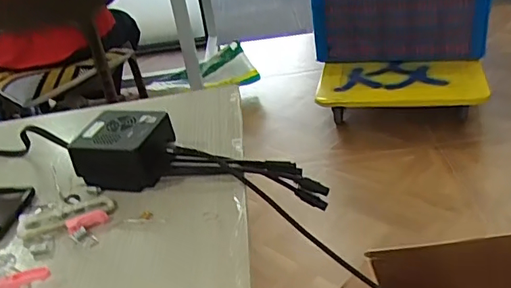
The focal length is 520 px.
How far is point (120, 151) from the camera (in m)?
0.489
